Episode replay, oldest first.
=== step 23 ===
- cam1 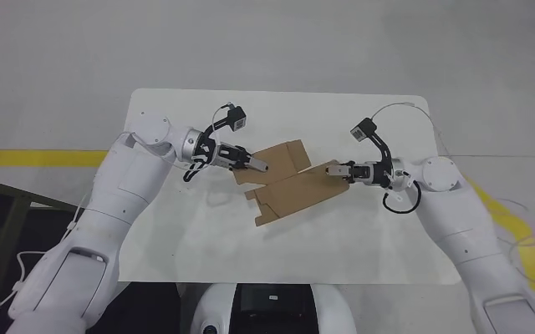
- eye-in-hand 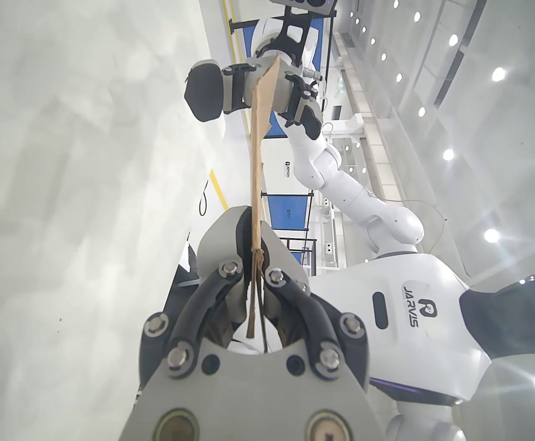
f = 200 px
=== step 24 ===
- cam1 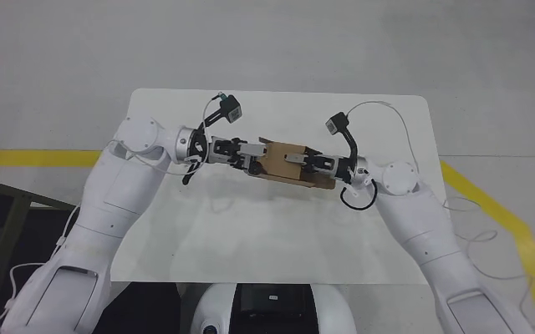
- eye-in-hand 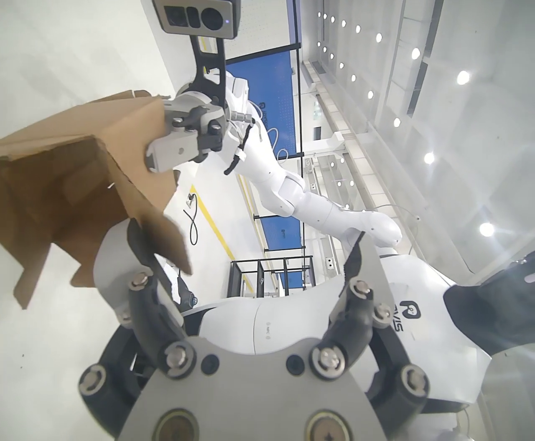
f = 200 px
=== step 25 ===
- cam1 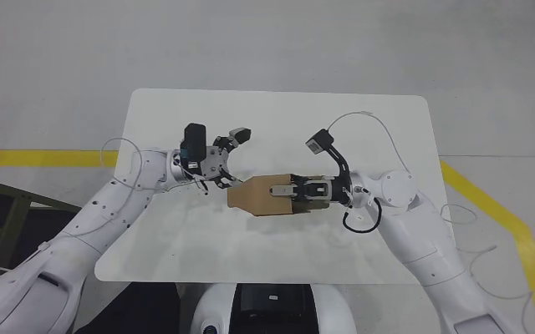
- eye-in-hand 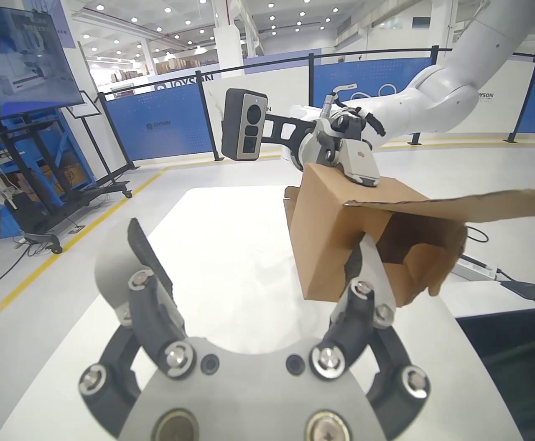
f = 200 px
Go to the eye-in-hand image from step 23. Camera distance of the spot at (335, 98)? 5.70 metres
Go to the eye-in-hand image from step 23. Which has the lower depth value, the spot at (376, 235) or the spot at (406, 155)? the spot at (376, 235)
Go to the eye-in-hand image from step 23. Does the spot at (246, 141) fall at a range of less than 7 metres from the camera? yes
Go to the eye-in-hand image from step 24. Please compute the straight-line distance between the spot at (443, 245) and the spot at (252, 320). 4.88 metres
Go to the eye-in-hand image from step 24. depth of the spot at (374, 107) 4.91 metres
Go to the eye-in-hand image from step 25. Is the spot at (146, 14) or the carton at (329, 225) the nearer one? the carton at (329, 225)
